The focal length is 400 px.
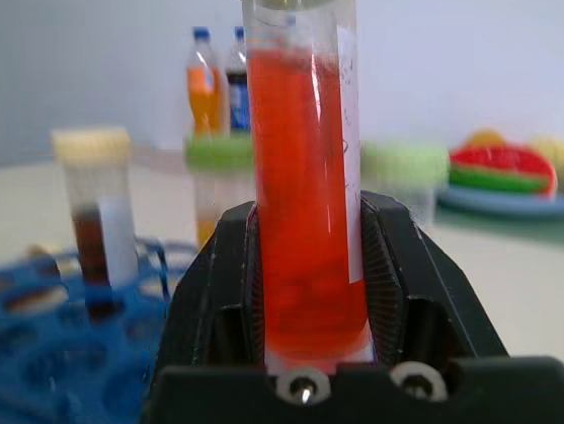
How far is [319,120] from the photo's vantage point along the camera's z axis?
0.085m

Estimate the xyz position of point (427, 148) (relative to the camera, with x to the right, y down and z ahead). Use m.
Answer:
(0.054, -0.024, 0.149)

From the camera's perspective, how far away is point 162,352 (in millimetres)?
62

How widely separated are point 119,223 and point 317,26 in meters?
0.156

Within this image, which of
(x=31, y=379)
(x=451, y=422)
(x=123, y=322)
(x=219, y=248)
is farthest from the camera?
(x=123, y=322)

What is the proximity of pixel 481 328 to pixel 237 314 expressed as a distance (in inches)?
1.48

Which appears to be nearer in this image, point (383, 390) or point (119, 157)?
point (383, 390)

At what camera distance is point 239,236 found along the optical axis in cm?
8.1

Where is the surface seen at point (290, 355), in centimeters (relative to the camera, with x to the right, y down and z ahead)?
(0.2, 3.3, 9.2)

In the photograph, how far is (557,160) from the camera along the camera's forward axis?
0.495 m

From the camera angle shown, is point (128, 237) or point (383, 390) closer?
point (383, 390)

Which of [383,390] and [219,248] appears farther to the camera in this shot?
[219,248]

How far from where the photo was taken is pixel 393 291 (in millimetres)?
68

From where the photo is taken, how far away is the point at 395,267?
0.231 feet

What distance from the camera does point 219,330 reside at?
6.4cm

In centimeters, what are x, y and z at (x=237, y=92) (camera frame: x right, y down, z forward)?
(-8.0, -21.4, 71.7)

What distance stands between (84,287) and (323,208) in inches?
6.47

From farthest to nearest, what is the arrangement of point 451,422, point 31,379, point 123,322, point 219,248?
1. point 123,322
2. point 31,379
3. point 219,248
4. point 451,422

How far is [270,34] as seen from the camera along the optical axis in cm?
8.4

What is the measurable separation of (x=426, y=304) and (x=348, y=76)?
50mm

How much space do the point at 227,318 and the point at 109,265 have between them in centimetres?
15.9

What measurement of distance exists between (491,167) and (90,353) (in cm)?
44.4

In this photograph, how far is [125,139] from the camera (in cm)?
19.5
